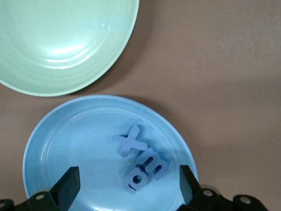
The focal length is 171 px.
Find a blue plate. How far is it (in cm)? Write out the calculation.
Pixel: (66, 145)
Edge pixels: (24, 152), (190, 152)
Size in pixels = 190 - 24 = 166 px
Actual size ≈ 18.3 cm
Depth = focal length * actual size / size in pixels = 171 * 18.3 / 166 = 18.9 cm
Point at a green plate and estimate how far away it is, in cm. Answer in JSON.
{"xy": [57, 48], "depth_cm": 19.3}
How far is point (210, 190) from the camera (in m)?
0.105
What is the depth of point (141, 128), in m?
0.190
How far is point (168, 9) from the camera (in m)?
0.178
